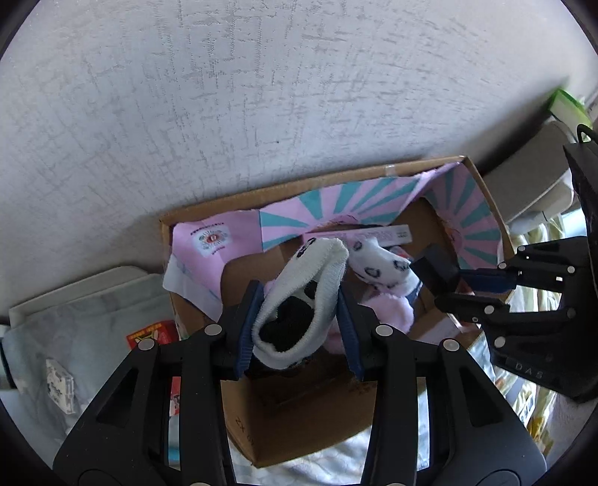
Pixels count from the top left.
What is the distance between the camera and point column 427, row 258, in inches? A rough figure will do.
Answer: 6in.
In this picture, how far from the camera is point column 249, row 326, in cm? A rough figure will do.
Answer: 8cm.
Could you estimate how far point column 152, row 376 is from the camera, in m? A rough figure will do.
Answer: 0.05m.
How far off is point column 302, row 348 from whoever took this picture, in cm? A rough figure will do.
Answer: 9cm.
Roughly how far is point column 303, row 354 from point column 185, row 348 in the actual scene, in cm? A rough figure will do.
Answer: 5cm.
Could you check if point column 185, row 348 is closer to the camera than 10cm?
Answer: Yep.
